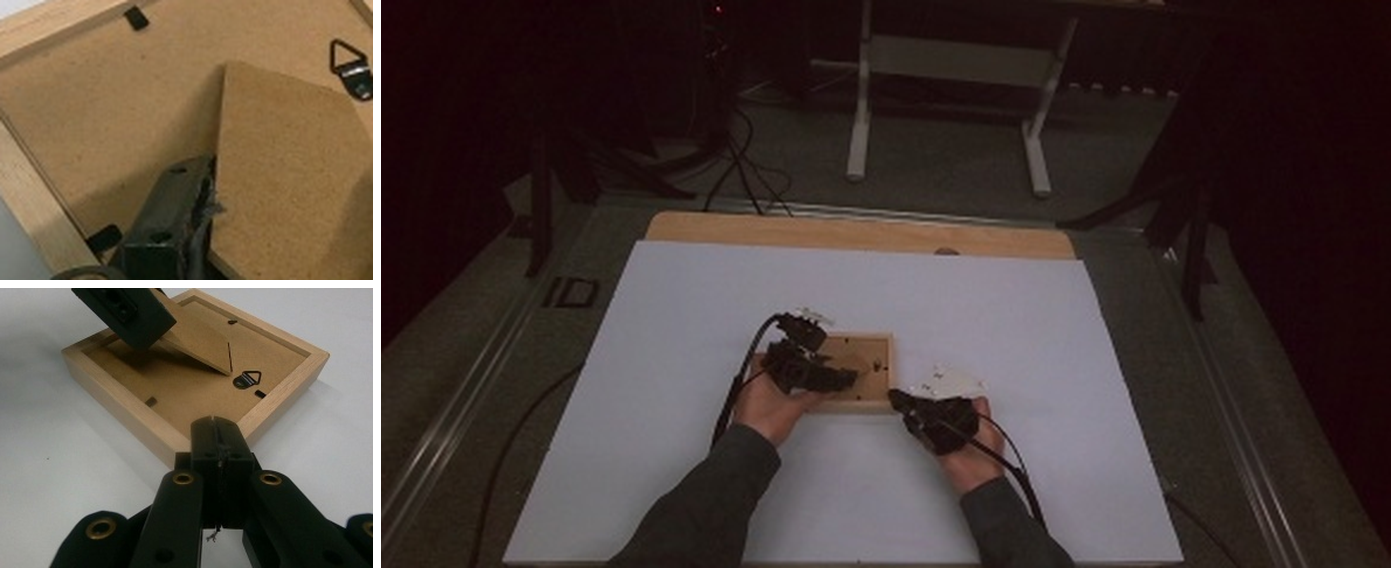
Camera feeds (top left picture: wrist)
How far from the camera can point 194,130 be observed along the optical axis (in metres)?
0.122

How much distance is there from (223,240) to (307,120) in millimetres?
45

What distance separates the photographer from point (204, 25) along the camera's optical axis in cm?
13.8

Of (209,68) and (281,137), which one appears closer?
(281,137)

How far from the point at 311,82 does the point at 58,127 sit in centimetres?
6.3

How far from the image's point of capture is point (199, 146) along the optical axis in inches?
4.74

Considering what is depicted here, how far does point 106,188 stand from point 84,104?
26mm

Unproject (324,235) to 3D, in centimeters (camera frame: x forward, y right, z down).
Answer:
(8.0, 2.2, 1.5)

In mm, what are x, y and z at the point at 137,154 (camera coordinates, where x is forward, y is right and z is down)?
(117, -10, 3)

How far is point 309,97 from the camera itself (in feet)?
0.405

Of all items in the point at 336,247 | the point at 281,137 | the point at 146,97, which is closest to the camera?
the point at 336,247

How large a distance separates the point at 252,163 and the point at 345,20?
0.078 meters

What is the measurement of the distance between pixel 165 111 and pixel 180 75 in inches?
0.43

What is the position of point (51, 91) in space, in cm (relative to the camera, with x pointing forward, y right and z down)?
(13.2, -3.2, -1.1)

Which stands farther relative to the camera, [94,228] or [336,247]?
[94,228]

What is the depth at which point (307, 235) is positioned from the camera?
0.079 metres

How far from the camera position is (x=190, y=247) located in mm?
71

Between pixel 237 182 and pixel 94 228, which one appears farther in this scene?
pixel 94 228

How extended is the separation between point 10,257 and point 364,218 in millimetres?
96

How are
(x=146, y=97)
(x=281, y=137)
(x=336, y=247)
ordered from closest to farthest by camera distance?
(x=336, y=247) < (x=281, y=137) < (x=146, y=97)

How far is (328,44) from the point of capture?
0.144 meters

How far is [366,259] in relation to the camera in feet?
0.255

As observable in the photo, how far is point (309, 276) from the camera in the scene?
7.3 centimetres
